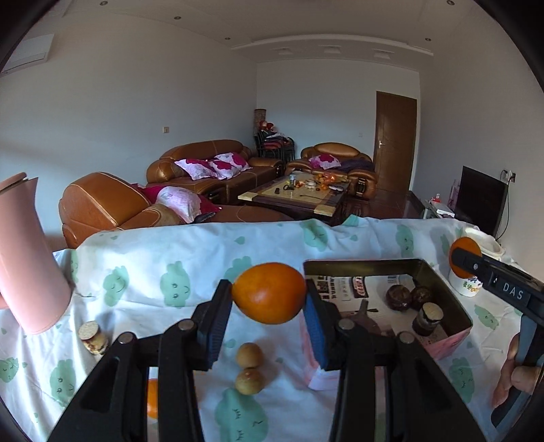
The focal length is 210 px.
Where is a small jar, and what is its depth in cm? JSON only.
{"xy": [429, 317], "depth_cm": 17.0}
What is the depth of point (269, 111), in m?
4.065
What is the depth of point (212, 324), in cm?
7.8
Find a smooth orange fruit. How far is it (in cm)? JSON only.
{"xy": [269, 292], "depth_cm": 10.0}
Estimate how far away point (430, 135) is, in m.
2.506
